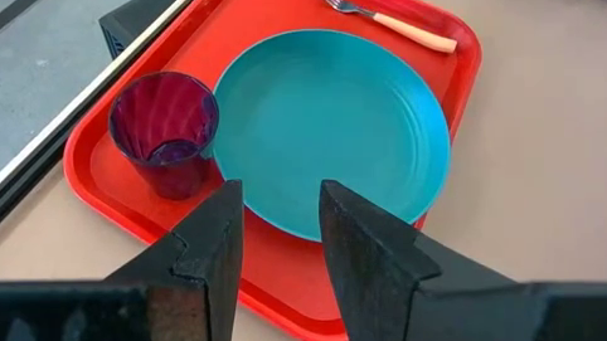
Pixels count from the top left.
Would packing the cup away shrink the tally of items left of the gripper in the camera's view? yes
If the camera turned away from the cup by mistake, from which edge of the view would the cup leave, left or right? left
